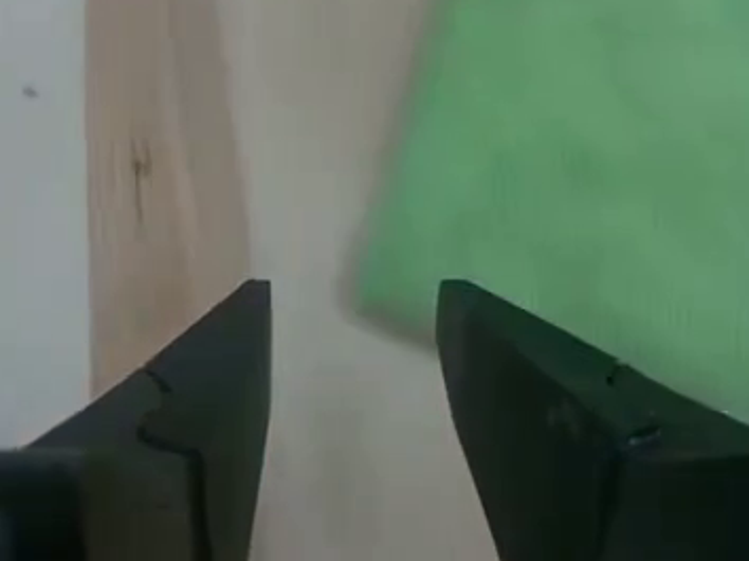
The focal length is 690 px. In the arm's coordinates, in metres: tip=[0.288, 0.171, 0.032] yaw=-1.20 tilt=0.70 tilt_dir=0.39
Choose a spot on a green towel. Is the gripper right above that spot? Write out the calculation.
Green towel: pixel (680, 164)
Going straight down, the gripper lands at: (340, 339)
Gap right in the image ≈ 0.083 m
Gap up in the image ≈ 0.041 m
Image right, in the arm's axes = (cos(yaw), sin(yaw)) = (cos(-1.20), sin(-1.20)) = (0.362, -0.932)
Image up, in the arm's axes = (-sin(yaw), cos(yaw)) = (0.932, 0.362)
Move = gap right × image right + gap up × image up = 0.083 × (0.362, -0.932) + 0.041 × (0.932, 0.362) = (0.068, -0.063) m
Goal = tip + move = (0.288, 0.171) + (0.068, -0.063) = (0.356, 0.108) m
Distance to move = √(0.068² + (-0.063)²) = 0.093 m
Lined up (within 0.02 m)? 0.093 ≥ 0.02, so no
